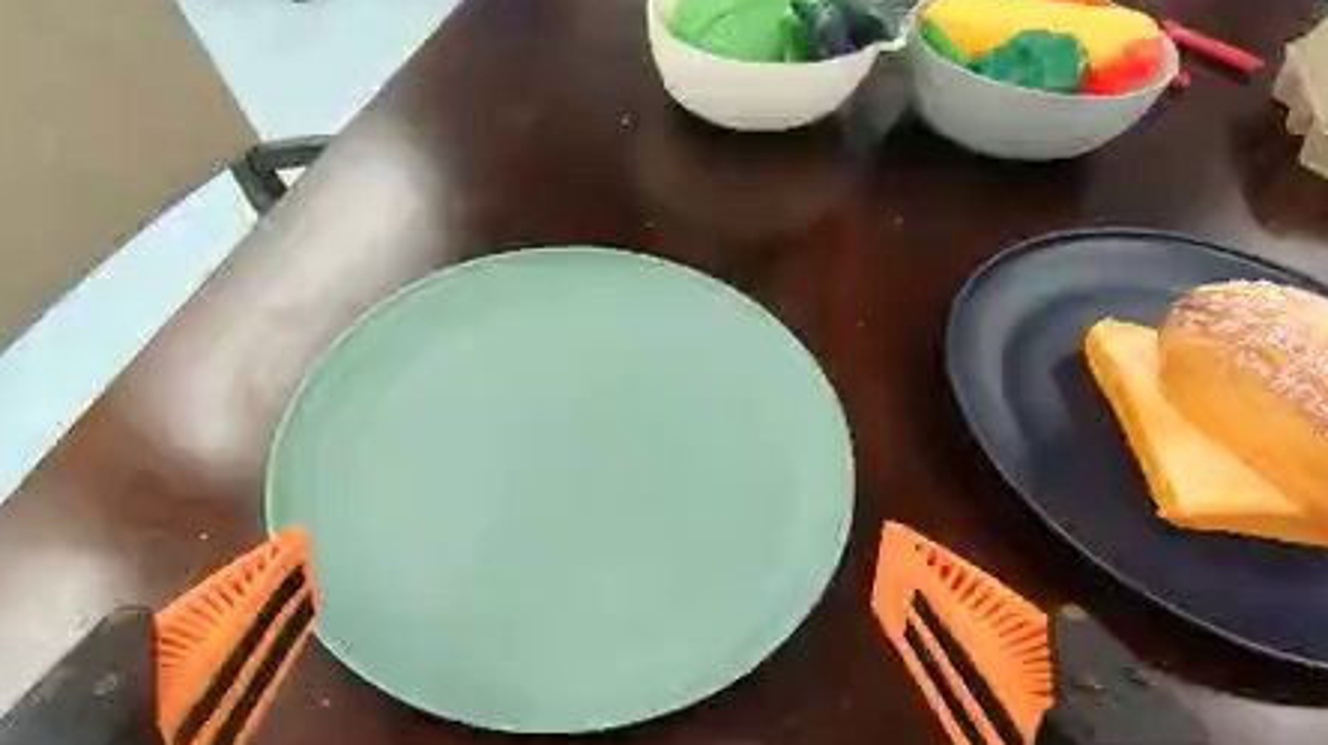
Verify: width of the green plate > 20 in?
no
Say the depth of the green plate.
approximately 13 in
